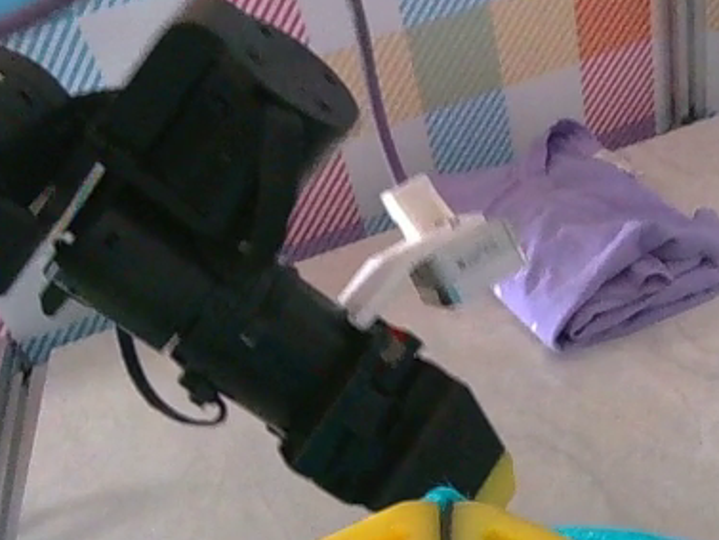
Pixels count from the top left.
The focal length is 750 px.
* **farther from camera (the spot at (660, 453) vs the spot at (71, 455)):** the spot at (71, 455)
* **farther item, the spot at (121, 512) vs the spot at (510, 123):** the spot at (510, 123)
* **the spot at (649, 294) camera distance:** 50 cm
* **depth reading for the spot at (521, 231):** 57 cm
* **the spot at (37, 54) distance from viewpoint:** 62 cm
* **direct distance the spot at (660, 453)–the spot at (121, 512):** 34 cm
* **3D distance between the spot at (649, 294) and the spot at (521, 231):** 11 cm
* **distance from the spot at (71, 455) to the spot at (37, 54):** 31 cm
